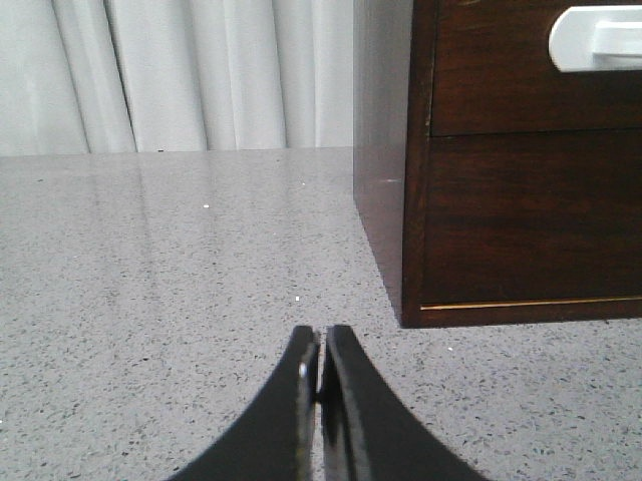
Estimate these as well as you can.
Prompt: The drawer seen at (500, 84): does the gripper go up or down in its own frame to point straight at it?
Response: Up

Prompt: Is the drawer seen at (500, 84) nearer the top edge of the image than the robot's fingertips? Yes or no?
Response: Yes

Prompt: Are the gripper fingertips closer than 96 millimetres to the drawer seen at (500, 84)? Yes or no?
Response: No

